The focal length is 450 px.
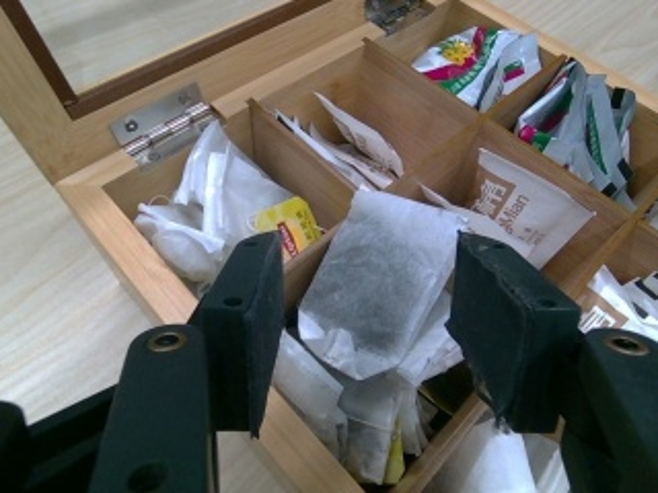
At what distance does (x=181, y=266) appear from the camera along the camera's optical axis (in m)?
0.150

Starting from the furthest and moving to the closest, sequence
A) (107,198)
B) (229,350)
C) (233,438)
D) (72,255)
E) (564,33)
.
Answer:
(564,33) → (72,255) → (233,438) → (107,198) → (229,350)

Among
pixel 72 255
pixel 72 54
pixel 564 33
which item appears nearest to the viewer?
pixel 72 255

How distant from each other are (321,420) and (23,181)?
22.7 centimetres

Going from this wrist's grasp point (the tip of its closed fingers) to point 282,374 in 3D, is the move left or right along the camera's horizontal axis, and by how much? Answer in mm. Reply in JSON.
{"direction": "left", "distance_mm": 24}

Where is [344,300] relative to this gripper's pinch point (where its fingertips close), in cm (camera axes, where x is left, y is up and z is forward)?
(0.6, -1.0, 2.7)

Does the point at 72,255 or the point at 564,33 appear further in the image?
the point at 564,33

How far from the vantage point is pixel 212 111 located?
0.185 meters

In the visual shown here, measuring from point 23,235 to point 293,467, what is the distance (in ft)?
0.658

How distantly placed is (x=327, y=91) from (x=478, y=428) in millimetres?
159

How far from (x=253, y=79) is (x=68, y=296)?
136mm

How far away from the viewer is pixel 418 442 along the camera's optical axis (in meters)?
0.144

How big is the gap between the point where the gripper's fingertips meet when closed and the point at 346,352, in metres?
0.033

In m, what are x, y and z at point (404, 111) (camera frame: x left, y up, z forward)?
(-0.037, 0.066, 0.217)

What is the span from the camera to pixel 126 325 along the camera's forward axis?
20.9 cm

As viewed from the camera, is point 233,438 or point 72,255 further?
point 72,255

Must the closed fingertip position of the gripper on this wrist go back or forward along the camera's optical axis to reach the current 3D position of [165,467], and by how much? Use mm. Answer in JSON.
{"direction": "back", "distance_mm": 67}

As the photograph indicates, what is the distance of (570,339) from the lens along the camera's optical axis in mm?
72

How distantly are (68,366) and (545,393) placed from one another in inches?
7.77

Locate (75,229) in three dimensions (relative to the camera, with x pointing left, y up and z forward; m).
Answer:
(0.134, 0.009, 0.236)

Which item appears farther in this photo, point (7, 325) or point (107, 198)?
point (7, 325)

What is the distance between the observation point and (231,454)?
18.2cm

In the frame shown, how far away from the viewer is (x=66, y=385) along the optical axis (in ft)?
0.634

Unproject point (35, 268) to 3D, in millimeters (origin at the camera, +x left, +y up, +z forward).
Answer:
(146, -11, 223)

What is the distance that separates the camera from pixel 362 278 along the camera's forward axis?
0.139 m

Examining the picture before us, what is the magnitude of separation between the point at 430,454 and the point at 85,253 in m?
0.193

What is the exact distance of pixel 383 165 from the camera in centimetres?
22.3
